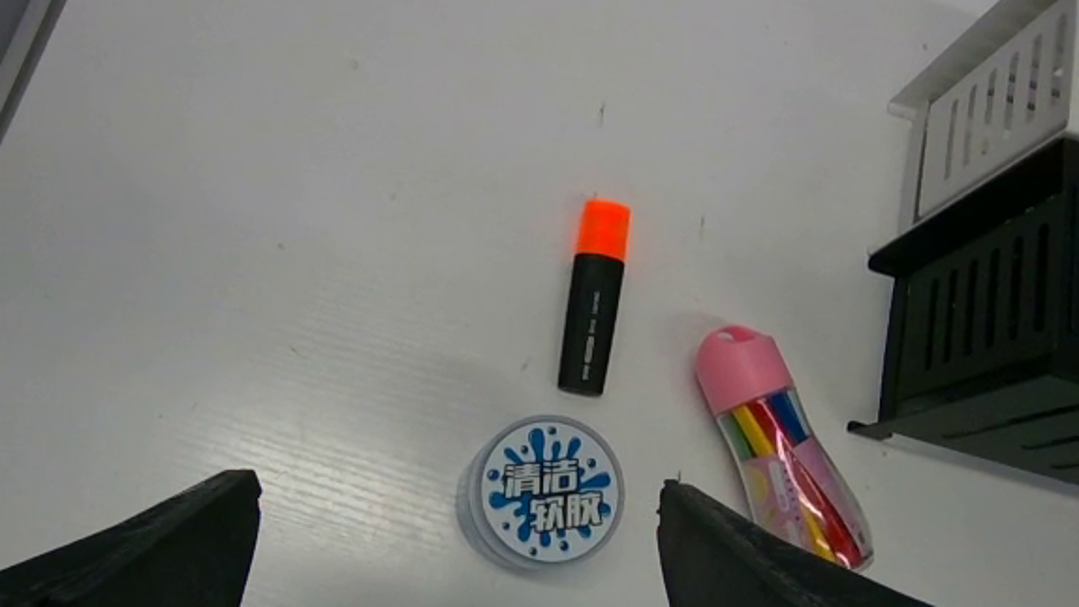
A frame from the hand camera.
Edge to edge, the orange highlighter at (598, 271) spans 1 in.
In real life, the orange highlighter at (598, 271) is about 4 in long.
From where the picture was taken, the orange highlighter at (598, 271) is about 15 in away.
